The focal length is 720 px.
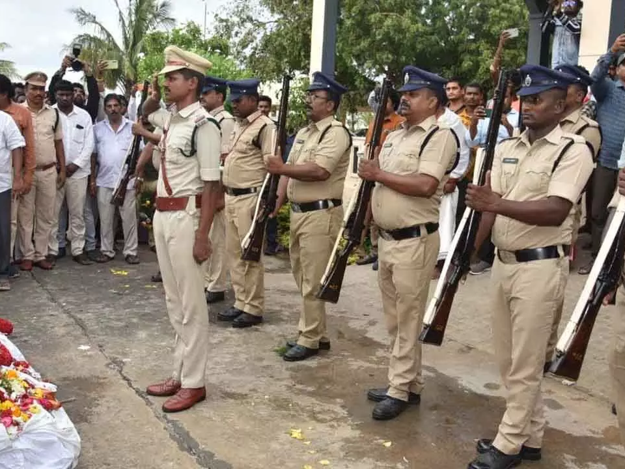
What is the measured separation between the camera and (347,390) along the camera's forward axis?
4904mm

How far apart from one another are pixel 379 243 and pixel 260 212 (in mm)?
1536

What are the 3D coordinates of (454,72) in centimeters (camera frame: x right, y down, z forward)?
(534, -611, 2720)

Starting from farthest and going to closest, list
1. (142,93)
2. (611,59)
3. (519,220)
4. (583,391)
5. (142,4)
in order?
(142,4) → (142,93) → (611,59) → (583,391) → (519,220)

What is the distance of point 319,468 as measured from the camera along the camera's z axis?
3741mm

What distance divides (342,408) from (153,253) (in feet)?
18.0

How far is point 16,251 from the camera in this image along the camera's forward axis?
27.1ft

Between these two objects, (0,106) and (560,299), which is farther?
(0,106)

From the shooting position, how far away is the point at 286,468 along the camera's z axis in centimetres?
374

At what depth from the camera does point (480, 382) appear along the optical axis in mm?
5143

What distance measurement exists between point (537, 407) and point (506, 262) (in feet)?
2.80

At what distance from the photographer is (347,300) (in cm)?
741

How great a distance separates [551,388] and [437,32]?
76.2 feet

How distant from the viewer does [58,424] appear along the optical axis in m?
3.67

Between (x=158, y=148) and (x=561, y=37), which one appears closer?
(x=158, y=148)

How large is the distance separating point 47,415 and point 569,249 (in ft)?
9.29

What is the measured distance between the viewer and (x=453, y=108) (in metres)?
7.95

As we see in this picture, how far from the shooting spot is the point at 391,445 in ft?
13.3

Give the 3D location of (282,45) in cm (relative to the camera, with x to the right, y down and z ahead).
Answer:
(-106, -658, 2509)

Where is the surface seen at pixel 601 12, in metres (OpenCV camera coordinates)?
(2.86, -2.20, 7.14)

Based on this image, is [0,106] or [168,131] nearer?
[168,131]

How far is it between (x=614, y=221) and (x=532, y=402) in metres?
1.13

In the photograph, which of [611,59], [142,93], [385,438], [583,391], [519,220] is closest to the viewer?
[519,220]
